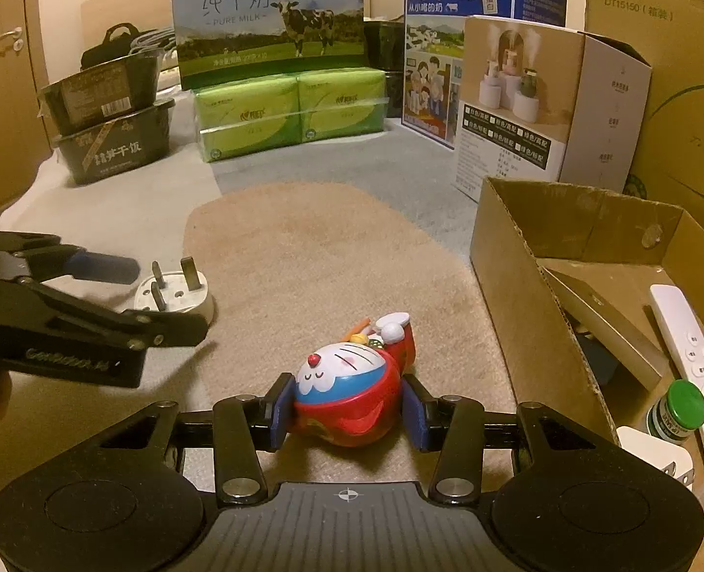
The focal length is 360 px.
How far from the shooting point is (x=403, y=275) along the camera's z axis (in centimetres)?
24.7

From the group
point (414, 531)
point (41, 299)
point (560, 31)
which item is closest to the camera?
point (414, 531)

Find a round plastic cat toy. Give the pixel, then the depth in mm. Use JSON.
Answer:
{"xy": [349, 397], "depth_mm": 116}

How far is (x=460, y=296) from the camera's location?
230 millimetres

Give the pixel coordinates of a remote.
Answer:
(690,357)

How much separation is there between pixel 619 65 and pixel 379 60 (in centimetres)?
40.9

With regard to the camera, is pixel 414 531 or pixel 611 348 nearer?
pixel 414 531

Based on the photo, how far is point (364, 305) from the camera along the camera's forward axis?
0.23 metres

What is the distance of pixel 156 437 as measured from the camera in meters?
0.07

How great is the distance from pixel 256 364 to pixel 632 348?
193 mm

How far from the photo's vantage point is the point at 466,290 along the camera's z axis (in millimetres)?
236

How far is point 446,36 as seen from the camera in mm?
376

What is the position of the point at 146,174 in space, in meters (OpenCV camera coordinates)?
(-0.273, -0.150, 0.416)

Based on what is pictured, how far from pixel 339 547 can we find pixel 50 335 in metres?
0.11

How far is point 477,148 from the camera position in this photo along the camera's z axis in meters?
0.31

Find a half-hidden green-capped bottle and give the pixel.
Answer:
(680, 409)

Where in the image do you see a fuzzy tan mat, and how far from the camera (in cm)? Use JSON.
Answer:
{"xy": [310, 260], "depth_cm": 26.1}

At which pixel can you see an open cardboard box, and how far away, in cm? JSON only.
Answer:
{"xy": [505, 270], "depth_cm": 18.6}

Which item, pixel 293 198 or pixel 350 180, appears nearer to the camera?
pixel 293 198

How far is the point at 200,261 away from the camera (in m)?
0.26

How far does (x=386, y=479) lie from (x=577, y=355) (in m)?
0.09

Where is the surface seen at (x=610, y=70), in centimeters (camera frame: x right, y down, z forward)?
(19.7, -16.6, 18.8)
